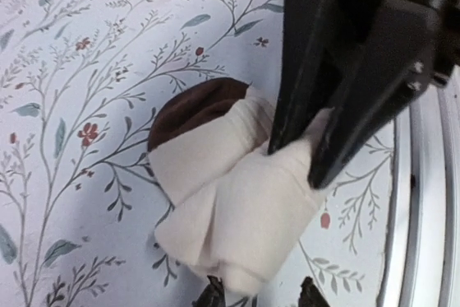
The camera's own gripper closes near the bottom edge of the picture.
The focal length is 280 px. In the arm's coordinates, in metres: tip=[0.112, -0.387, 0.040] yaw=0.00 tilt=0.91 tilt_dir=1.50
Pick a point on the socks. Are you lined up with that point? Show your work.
Socks: pixel (238, 198)
Where the gripper would land if lowered vertically: (255, 292)
Error right in the picture ≈ -0.009 m
Error up in the picture ≈ 0.035 m
Picture right, in the arm's axes = (cos(yaw), sin(yaw)) = (cos(0.00), sin(0.00)) = (1.000, 0.000)
Picture up, in the arm's axes = (-sin(yaw), cos(yaw)) = (0.000, 1.000)
Move = error right × picture right + error up × picture up = -0.009 × (1.000, 0.000) + 0.035 × (0.000, 1.000) = (-0.009, 0.035) m
New position = tip + move = (0.112, -0.387) + (-0.009, 0.035) = (0.103, -0.352) m
Length of the move = √((-0.009)² + 0.035²) = 0.036 m
Lined up (within 0.02 m)? 0.036 ≥ 0.02, so no
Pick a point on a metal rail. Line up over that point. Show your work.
Metal rail: pixel (443, 230)
Where the gripper would land if lowered vertically: (255, 292)
Error right in the picture ≈ 0.115 m
Error up in the picture ≈ 0.026 m
Picture right, in the arm's axes = (cos(yaw), sin(yaw)) = (cos(0.00), sin(0.00)) = (1.000, 0.000)
Picture up, in the arm's axes = (-sin(yaw), cos(yaw)) = (0.000, 1.000)
Move = error right × picture right + error up × picture up = 0.115 × (1.000, 0.000) + 0.026 × (0.000, 1.000) = (0.115, 0.026) m
New position = tip + move = (0.112, -0.387) + (0.115, 0.026) = (0.227, -0.361) m
Length of the move = √(0.115² + 0.026²) = 0.118 m
Lined up before moving (within 0.02 m)? 0.118 ≥ 0.02, so no
